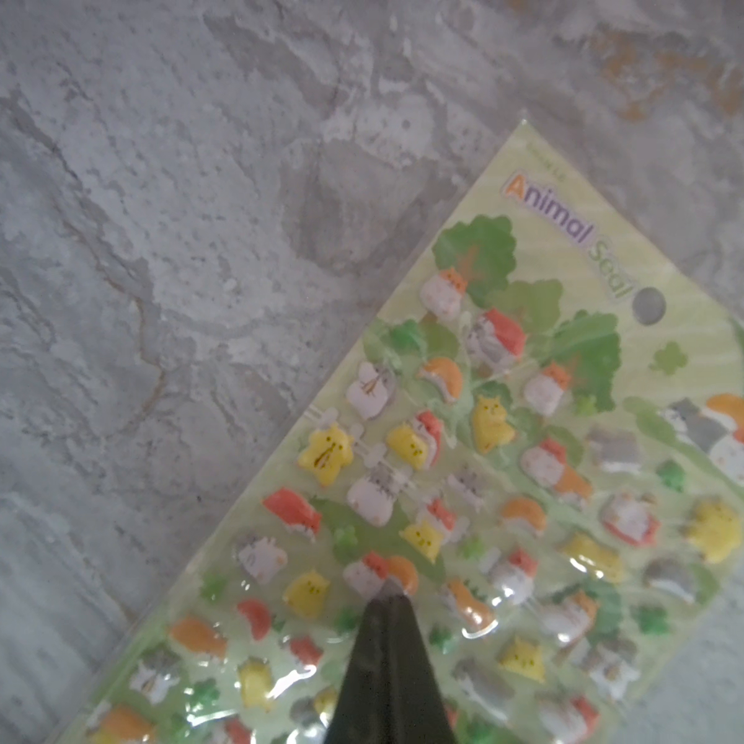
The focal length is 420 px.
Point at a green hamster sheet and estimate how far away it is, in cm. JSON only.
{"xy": [553, 440], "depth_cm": 9.5}
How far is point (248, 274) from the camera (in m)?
0.099
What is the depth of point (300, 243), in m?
0.098
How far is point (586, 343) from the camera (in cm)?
9.6
